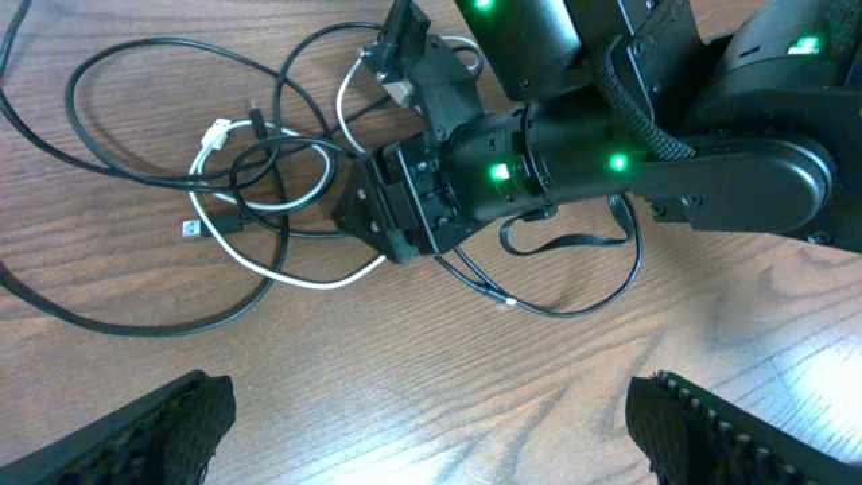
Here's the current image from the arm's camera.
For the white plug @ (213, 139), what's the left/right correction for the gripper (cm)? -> left by 16.2
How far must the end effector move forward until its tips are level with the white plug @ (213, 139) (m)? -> 0.249
